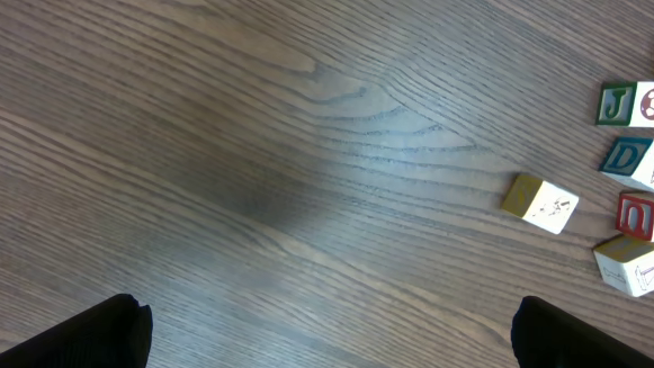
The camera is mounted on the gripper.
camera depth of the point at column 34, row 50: 23.9 centimetres
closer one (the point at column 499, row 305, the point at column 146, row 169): the point at column 146, row 169
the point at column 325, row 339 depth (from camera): 29.4 centimetres
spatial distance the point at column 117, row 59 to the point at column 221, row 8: 7.8 centimetres
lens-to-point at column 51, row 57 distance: 24.1 centimetres
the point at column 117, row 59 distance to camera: 24.4 centimetres
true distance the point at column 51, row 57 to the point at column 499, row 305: 38.1 centimetres
